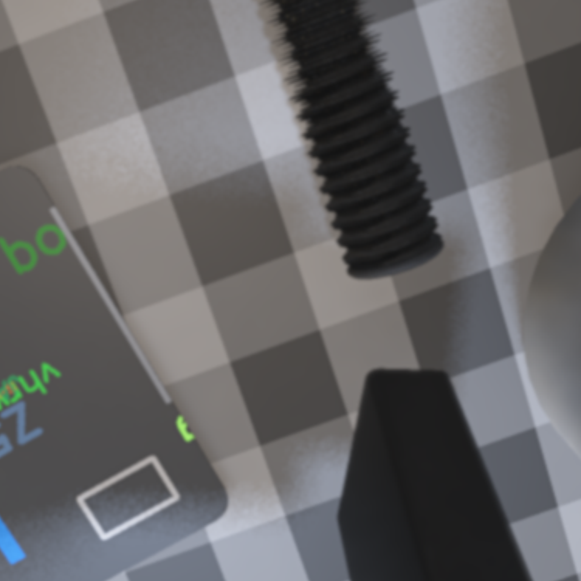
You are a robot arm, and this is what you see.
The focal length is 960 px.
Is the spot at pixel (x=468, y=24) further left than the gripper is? no
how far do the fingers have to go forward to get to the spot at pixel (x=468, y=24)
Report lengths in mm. ~35 mm
